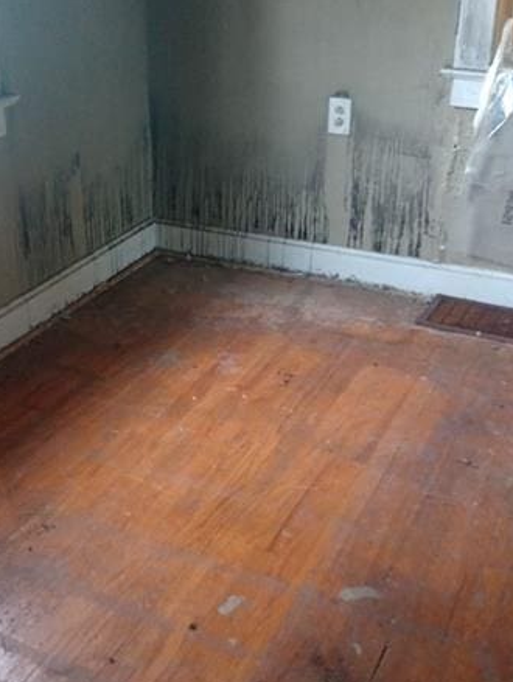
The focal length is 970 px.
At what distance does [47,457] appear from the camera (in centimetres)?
230

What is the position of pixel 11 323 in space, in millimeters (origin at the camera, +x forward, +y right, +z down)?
(2811, -719, -50)

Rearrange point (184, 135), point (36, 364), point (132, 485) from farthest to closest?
point (184, 135) > point (36, 364) > point (132, 485)

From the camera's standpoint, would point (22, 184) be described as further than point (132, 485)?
Yes

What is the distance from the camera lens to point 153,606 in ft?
6.05

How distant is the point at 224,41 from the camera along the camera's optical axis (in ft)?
10.3

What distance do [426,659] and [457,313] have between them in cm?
151

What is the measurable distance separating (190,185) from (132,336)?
2.40 feet

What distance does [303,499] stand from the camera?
2.16 meters

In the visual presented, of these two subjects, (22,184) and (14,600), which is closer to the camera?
(14,600)

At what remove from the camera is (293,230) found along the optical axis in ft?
10.9

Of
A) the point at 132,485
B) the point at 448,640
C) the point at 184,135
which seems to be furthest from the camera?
the point at 184,135

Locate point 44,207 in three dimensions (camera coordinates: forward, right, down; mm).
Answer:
(2876, -638, -402)

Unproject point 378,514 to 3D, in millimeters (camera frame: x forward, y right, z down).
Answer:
(2124, 261, 375)

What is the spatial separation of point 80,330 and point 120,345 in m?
0.17

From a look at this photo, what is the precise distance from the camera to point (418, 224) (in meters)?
3.13

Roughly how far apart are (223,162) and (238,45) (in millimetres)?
394

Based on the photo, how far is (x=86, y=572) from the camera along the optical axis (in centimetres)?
193

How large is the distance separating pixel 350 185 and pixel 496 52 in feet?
2.02

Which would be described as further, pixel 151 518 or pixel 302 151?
pixel 302 151

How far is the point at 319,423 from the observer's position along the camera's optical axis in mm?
2468

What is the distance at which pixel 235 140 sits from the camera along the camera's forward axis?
326 cm

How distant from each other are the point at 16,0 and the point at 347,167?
1.16m
